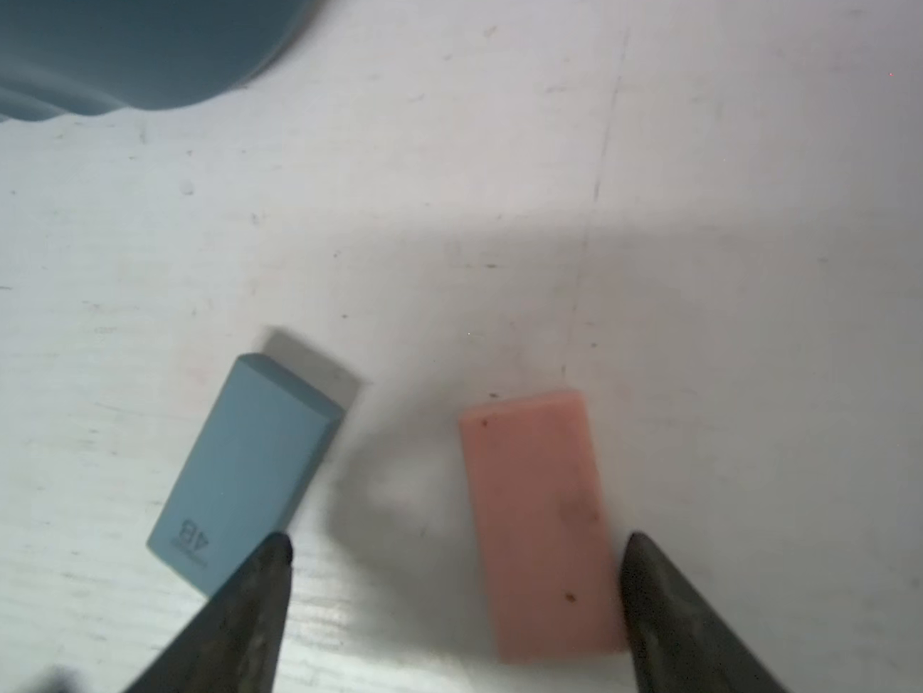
Q: What about the pink eraser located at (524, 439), within 1.6 centimetres of the jaw tips? Return a boolean.
A: false
